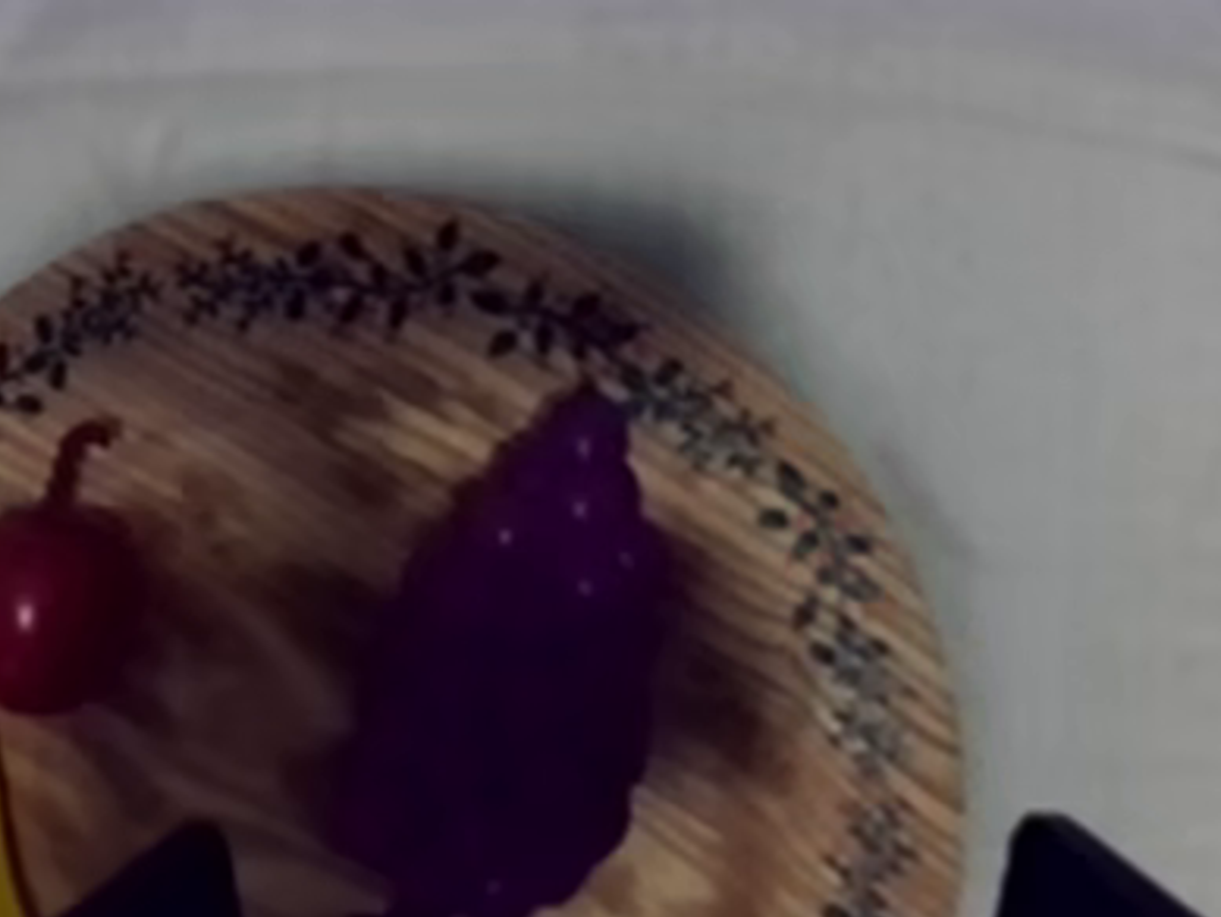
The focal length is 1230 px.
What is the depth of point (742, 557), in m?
0.277
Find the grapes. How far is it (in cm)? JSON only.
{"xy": [522, 676], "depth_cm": 23.9}
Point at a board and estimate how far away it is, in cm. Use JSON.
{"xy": [368, 281], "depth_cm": 26.6}
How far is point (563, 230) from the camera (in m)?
0.279
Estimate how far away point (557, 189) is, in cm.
27.8
